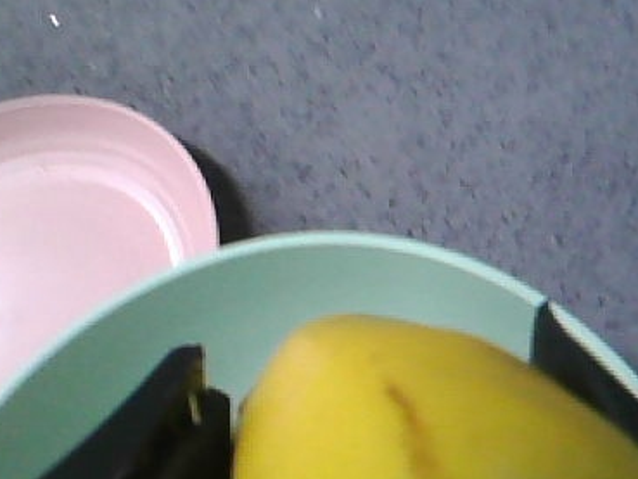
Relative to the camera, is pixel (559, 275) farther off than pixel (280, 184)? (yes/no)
no
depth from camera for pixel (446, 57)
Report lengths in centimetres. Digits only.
36.7
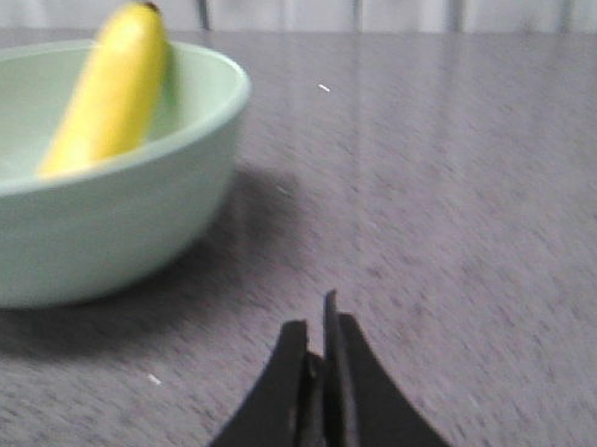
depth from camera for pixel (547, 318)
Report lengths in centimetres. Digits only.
28.2
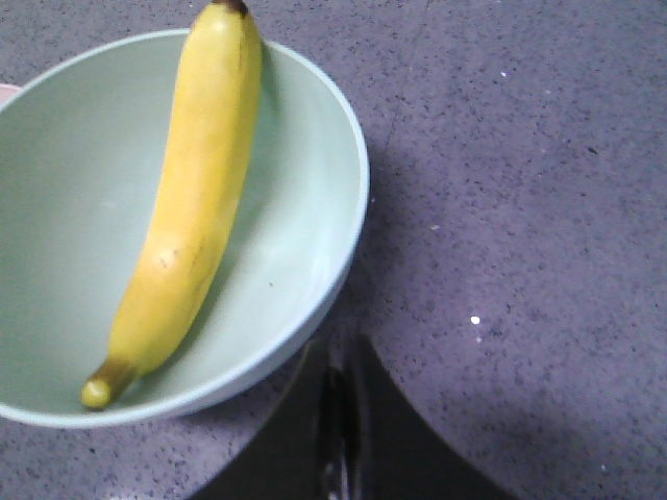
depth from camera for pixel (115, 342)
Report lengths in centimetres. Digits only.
23.7
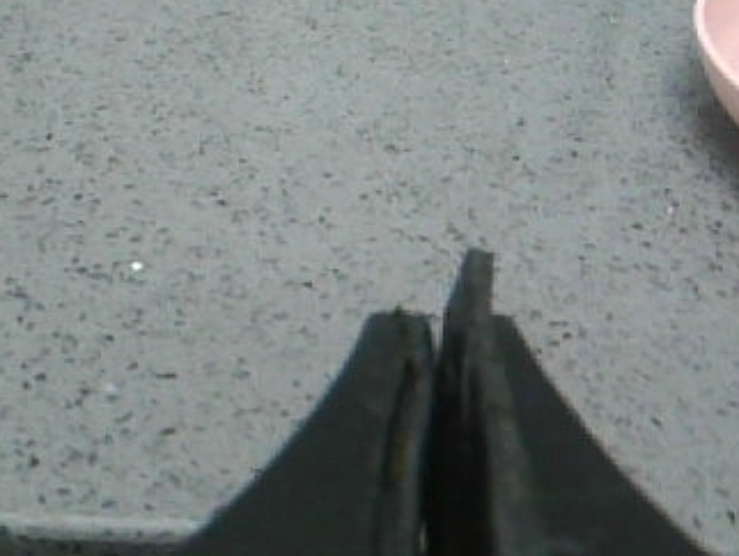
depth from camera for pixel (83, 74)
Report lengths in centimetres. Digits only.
32.1
